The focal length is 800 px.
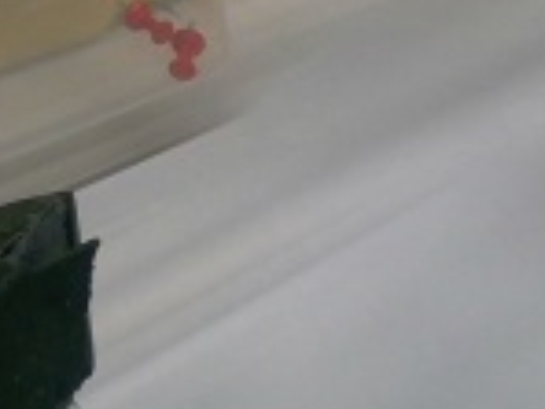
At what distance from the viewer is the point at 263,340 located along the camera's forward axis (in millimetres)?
185

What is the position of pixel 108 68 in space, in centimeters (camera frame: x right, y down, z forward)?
(-4.0, -3.4, 20.7)

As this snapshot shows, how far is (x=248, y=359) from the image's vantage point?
7.15 inches

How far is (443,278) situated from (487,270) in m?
0.011

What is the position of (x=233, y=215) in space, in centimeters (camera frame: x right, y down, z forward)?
(-0.9, 0.3, 21.6)

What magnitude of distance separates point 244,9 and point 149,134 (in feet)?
0.259

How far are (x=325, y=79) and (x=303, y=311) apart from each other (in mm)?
97

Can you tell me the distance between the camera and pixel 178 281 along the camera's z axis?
201 millimetres

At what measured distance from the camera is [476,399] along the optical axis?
16.7 centimetres

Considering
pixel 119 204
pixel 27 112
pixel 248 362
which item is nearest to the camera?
pixel 248 362

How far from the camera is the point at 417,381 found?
0.564 ft

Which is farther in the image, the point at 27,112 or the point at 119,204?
the point at 119,204

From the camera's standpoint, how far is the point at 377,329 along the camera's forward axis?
18.4cm

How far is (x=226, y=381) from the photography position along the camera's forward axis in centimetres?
17.8

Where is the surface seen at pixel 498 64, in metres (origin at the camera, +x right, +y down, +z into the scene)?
(0.076, -0.047, 0.258)

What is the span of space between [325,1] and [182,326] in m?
0.154

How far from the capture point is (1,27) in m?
0.187

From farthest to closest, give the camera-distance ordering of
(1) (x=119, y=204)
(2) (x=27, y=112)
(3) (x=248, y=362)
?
(1) (x=119, y=204) > (2) (x=27, y=112) > (3) (x=248, y=362)

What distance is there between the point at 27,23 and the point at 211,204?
6.4 cm

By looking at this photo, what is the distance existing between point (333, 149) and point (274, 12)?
0.276 feet

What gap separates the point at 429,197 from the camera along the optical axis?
0.214 metres

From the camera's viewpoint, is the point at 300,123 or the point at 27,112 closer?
the point at 27,112
